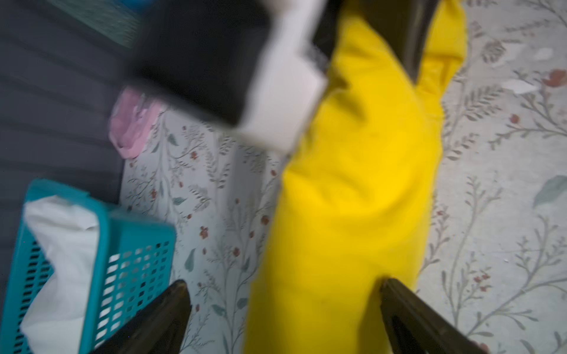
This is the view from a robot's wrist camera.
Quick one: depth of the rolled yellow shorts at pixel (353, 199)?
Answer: around 8.9 centimeters
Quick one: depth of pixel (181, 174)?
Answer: around 30.2 centimeters
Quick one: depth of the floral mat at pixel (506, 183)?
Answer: around 14.3 centimeters
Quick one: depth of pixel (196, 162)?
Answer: around 29.0 centimeters
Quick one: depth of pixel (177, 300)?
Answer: around 8.4 centimeters
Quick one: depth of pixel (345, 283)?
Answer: around 9.2 centimeters
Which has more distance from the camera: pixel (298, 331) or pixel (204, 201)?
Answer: pixel (204, 201)
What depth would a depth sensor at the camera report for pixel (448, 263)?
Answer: around 15.2 centimeters
